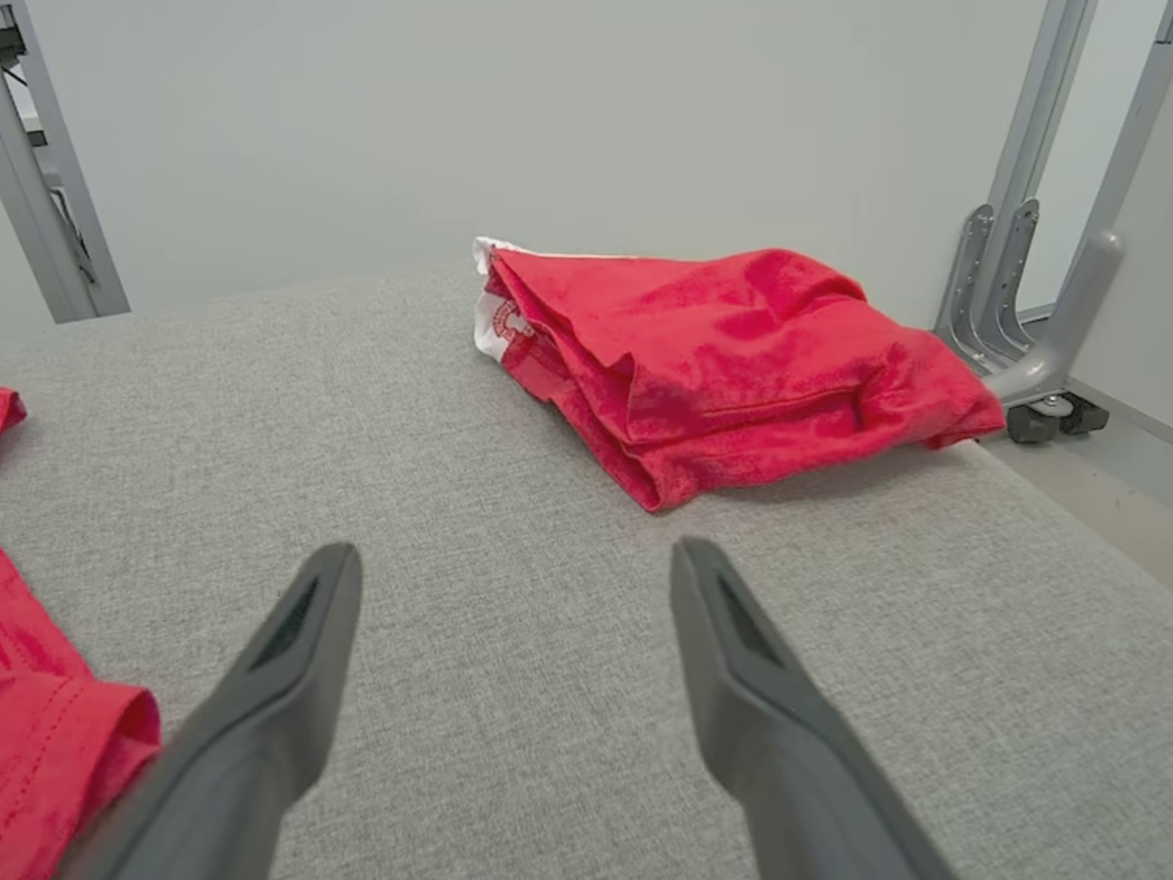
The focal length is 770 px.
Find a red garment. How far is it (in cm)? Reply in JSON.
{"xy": [729, 377], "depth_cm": 27.3}
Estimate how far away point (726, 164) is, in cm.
76.7
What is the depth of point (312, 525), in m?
0.268
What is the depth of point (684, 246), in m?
0.806
